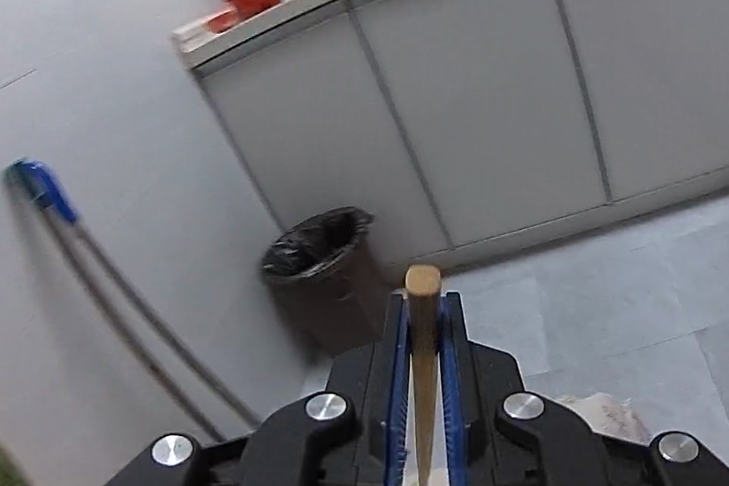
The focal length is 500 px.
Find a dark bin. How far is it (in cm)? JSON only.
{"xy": [323, 280], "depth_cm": 97.6}
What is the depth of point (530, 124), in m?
1.05
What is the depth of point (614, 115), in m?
1.03
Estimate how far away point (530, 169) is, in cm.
111.1
